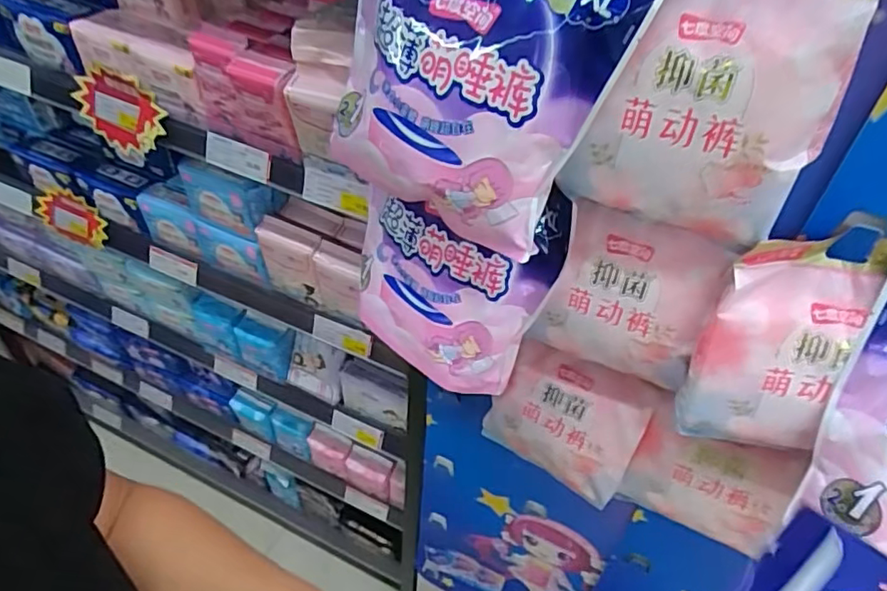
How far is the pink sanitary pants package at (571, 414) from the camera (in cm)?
59.6
